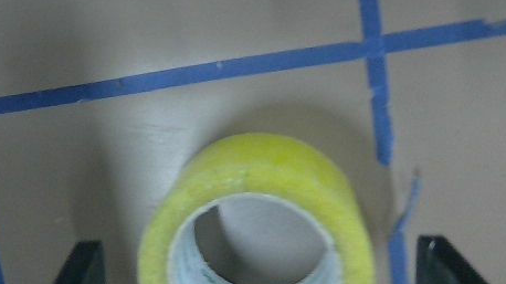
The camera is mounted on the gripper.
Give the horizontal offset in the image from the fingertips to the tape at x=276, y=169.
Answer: Right by 14 millimetres
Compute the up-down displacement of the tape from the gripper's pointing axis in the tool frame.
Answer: Up by 3 millimetres
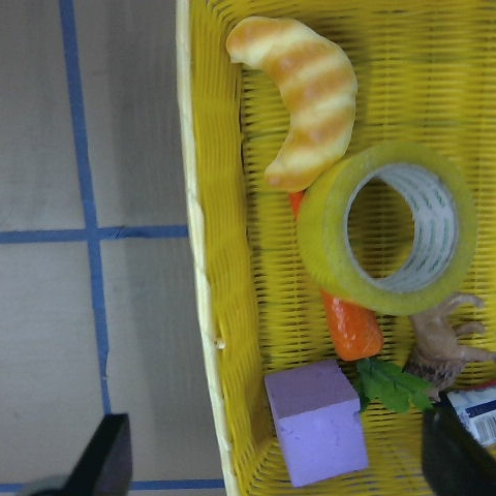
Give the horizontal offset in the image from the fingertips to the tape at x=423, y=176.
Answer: Right by 107 millimetres
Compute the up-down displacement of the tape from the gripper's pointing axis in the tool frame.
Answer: Up by 89 millimetres
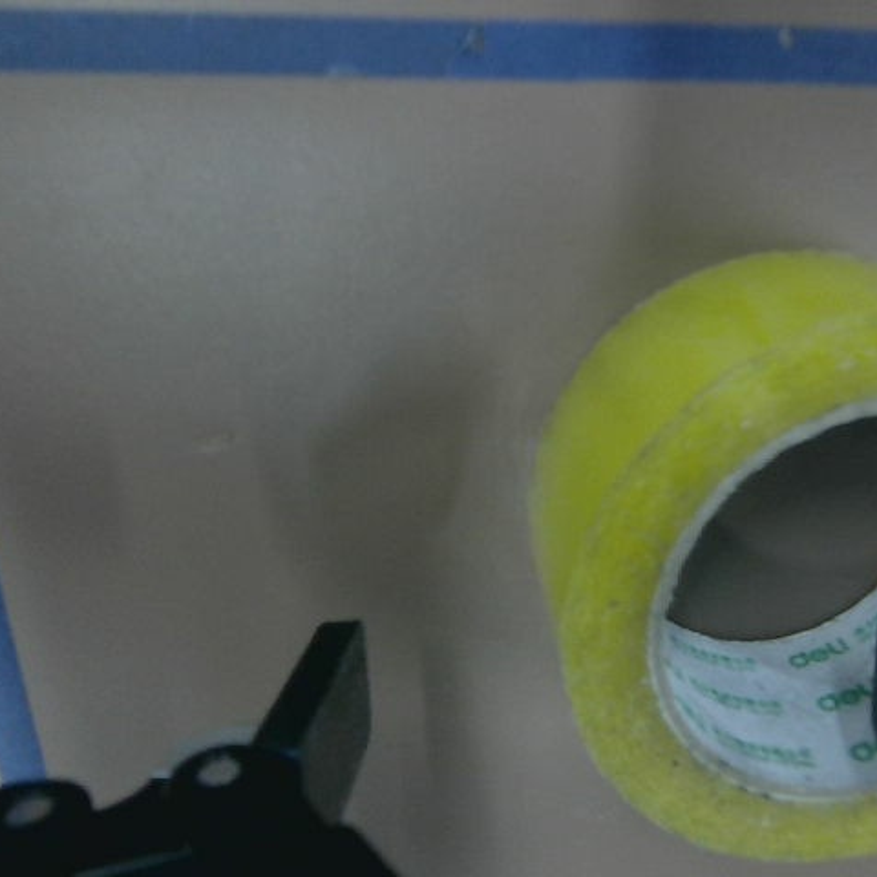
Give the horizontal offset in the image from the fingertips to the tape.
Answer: Right by 23 millimetres
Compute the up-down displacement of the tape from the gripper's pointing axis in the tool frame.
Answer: Down by 21 millimetres
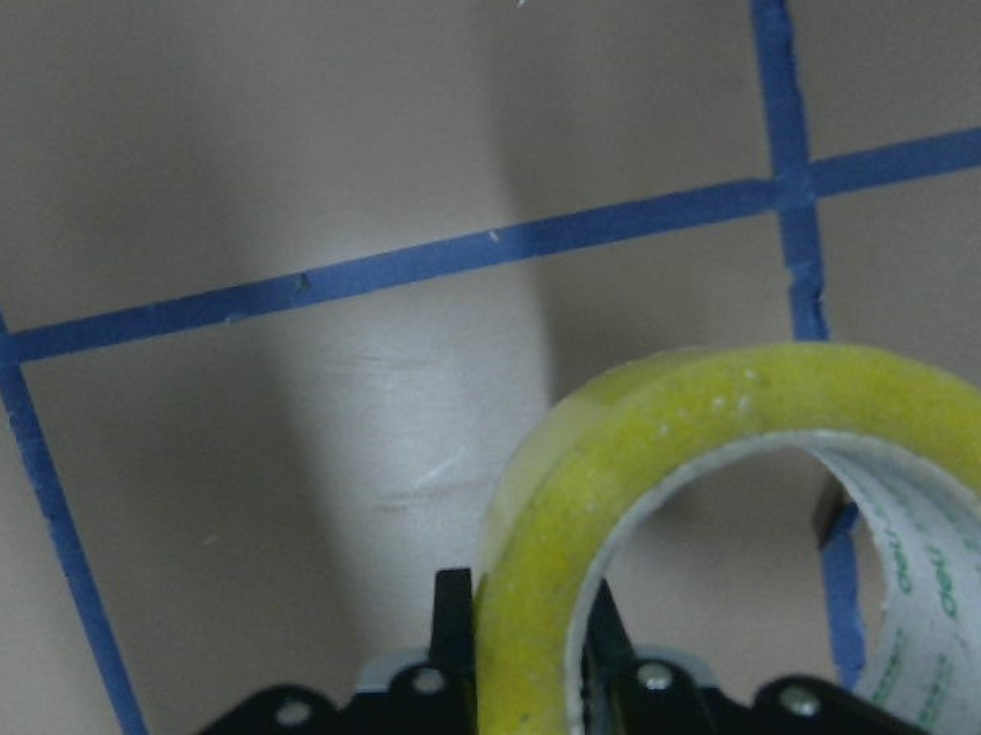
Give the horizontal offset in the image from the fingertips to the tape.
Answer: Right by 59 millimetres
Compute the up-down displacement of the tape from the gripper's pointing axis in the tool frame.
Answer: Up by 49 millimetres
